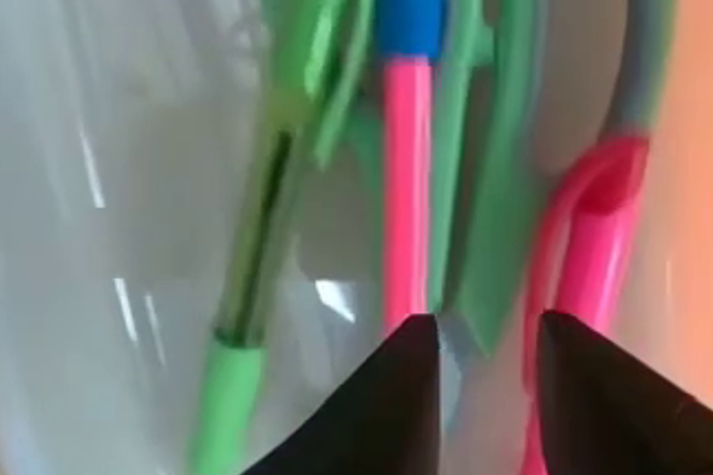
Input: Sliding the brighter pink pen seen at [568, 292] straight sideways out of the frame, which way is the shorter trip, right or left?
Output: right
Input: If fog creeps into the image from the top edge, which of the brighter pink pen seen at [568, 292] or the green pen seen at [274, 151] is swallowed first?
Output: the green pen
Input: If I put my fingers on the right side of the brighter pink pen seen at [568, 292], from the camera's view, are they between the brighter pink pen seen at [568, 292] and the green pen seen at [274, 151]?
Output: no
